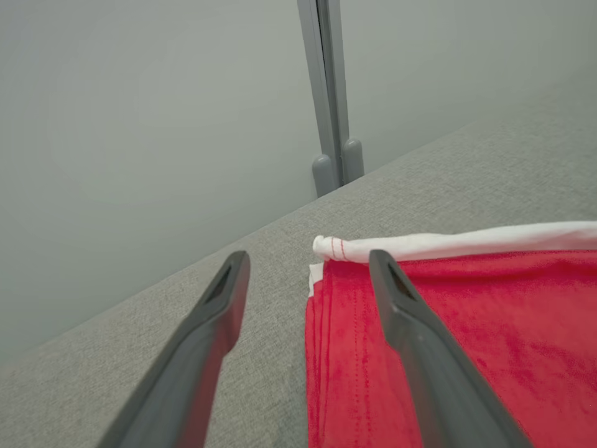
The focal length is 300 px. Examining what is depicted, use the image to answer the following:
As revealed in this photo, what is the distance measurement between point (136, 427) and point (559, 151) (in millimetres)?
348

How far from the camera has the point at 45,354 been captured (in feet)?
0.662

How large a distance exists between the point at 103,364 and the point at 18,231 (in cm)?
31.5

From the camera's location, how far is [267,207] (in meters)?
0.552

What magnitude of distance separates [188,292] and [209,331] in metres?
0.158

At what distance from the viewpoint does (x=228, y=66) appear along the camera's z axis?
1.330 ft

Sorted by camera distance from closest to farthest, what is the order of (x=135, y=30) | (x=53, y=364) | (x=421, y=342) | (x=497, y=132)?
(x=421, y=342)
(x=53, y=364)
(x=497, y=132)
(x=135, y=30)

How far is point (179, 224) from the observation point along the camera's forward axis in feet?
1.600

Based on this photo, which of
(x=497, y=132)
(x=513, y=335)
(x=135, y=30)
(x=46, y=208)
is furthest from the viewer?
(x=46, y=208)

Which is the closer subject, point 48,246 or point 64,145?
point 64,145

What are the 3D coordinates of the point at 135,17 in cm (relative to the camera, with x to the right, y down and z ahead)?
(-17.7, -22.5, 34.1)

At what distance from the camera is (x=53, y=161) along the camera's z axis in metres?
0.369

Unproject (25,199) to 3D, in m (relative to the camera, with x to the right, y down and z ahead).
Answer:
(-0.327, -0.029, 0.373)

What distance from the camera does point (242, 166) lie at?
1.595ft

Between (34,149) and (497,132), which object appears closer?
(497,132)

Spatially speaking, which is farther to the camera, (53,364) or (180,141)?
(180,141)

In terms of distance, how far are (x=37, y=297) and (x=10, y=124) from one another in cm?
24.0

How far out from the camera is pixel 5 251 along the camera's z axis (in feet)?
1.273

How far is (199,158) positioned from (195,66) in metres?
0.120

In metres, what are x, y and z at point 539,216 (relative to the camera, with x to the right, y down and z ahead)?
(0.170, -0.005, 0.201)

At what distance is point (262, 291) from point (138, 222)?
33.3cm

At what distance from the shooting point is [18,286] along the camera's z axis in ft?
1.361

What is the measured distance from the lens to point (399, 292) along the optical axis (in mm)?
79
